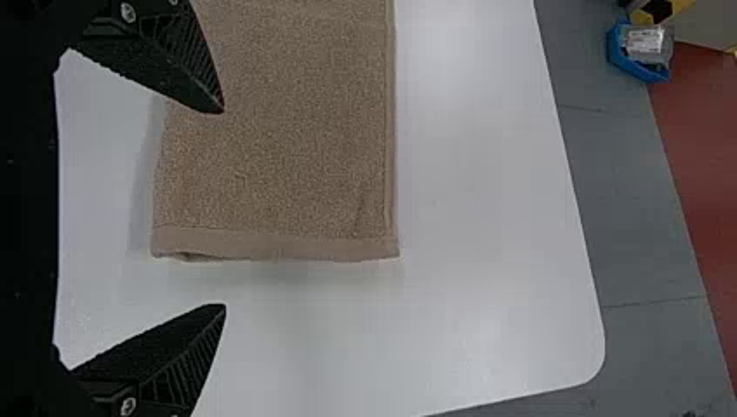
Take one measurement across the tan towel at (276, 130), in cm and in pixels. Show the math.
Actual size ≈ 16.5 cm
Endpoints: (164, 130), (391, 130)
Apparent size = 391 - 164 = 227 px
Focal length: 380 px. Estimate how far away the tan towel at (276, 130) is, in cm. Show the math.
Depth = focal length · actual size / apparent size = 380 · 16.5 / 227 = 27.6 cm
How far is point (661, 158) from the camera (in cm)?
172.5
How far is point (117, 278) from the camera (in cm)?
22.9
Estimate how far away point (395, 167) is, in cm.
31.1
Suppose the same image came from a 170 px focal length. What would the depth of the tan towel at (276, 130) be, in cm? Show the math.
Depth = focal length · actual size / apparent size = 170 · 16.5 / 227 = 12.4 cm
